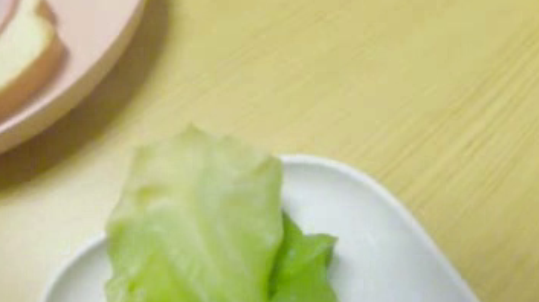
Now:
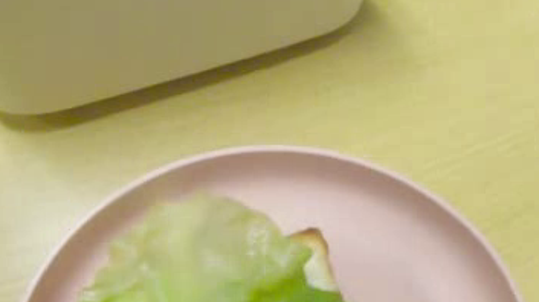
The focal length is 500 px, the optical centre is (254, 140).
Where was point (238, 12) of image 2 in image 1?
out of view
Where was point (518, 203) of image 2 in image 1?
out of view
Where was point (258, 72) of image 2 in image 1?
out of view
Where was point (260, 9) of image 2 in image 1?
out of view
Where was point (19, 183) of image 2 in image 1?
out of view
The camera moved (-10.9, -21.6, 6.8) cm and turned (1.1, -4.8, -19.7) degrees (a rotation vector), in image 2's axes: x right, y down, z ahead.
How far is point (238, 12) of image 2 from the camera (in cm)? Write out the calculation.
In image 1: out of view, so can't triangulate
Depth by eye ≈ 22.2 cm
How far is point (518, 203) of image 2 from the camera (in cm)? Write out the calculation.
In image 1: out of view, so can't triangulate
Depth by eye ≈ 23.5 cm
